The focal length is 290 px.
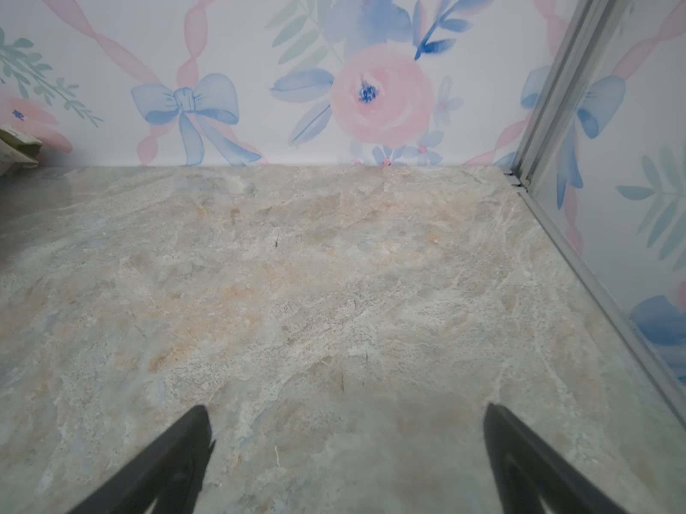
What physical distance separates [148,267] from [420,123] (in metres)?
0.390

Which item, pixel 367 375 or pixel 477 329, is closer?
pixel 367 375

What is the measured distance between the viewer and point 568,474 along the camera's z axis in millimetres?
62

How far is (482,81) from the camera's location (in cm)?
38.6

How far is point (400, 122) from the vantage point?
42.3 centimetres

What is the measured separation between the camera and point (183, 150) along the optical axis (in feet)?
1.477

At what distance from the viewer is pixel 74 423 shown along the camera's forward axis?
20.2 centimetres

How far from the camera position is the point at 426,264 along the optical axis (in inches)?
11.62

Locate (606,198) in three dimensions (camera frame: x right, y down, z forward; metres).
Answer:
(0.309, -0.063, 0.328)

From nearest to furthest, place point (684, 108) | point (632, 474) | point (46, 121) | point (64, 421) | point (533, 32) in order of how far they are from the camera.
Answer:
point (632, 474)
point (64, 421)
point (684, 108)
point (533, 32)
point (46, 121)

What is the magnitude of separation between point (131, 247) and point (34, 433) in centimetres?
17.3

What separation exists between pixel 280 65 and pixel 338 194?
173mm

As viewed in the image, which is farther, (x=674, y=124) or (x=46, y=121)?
(x=46, y=121)

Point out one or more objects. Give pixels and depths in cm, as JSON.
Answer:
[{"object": "stone floor", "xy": [315, 266], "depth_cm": 29.6}]

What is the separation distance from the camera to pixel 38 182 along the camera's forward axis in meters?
0.406

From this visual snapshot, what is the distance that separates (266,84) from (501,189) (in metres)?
0.345

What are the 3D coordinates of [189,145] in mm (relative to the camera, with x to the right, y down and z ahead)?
(-235, -160, 446)

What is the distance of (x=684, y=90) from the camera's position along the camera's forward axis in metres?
0.253
